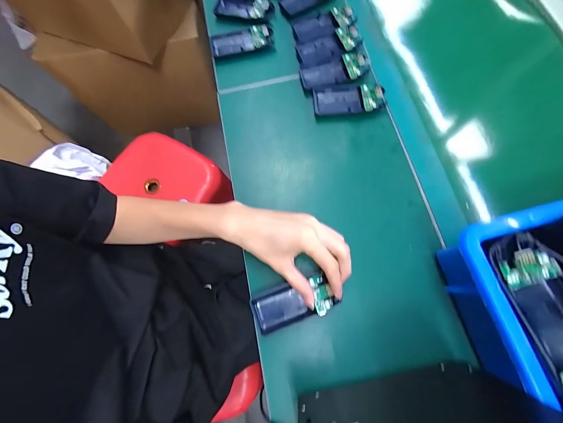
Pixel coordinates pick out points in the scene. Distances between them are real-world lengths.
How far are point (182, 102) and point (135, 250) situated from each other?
916 millimetres

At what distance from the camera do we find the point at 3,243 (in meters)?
0.219

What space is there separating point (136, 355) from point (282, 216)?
10.76 inches

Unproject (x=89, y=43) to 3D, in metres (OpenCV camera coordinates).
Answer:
(-0.635, -0.555, 0.793)

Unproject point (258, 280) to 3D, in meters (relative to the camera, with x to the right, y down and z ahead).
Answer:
(-0.030, 0.087, 0.305)

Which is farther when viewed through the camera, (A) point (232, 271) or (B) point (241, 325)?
(A) point (232, 271)

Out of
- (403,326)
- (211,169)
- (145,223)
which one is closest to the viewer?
(403,326)

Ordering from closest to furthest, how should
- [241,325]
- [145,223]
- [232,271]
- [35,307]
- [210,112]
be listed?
[35,307] < [145,223] < [241,325] < [232,271] < [210,112]

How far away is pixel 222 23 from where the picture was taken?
419 millimetres

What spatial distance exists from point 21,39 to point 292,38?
3.988 ft

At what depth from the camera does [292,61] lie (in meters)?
0.403

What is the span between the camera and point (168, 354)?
34.1 cm

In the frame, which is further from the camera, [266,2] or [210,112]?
[210,112]

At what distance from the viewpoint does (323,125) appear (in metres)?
0.364

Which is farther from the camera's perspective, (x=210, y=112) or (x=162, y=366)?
(x=210, y=112)

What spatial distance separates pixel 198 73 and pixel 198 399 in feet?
3.423

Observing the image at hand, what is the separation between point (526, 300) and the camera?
21.4cm

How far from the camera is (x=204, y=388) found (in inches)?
14.75

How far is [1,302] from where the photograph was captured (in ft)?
0.659

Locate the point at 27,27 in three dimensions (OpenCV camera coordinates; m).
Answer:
(-0.951, -0.687, 0.898)

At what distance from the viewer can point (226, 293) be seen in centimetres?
44.1

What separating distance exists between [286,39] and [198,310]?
479 mm

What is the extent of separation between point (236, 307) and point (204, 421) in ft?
0.604
